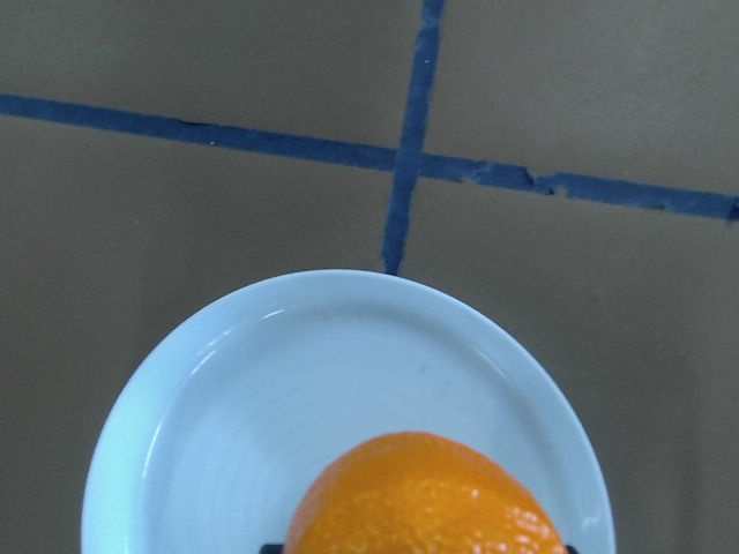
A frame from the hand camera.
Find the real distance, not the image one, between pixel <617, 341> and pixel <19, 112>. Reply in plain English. distance from pixel <617, 341> to pixel <19, 112> is roughly 26.5 centimeters
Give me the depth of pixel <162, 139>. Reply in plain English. The camera sees pixel <162, 139> at a depth of 22.4 centimeters.
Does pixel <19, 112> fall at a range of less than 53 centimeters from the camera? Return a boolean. True
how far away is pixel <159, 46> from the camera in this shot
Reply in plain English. The z-distance from the camera to pixel <159, 46> is 22.9 centimeters.
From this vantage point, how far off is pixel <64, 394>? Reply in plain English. The range from the camera to pixel <64, 394> is 21.9 centimeters.
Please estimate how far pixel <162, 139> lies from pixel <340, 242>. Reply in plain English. The actual distance between pixel <162, 139> and pixel <340, 242> is close to 8.8 centimeters.
